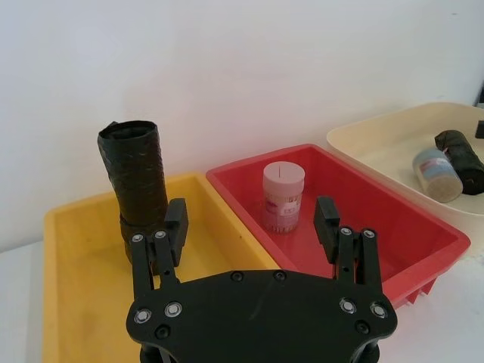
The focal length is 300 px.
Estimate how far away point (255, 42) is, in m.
0.389
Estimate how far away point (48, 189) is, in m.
0.359
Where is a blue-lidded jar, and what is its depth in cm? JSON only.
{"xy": [436, 172], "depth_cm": 47.2}
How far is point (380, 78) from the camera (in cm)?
54.6
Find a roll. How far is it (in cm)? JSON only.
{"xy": [137, 178], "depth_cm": 25.8}
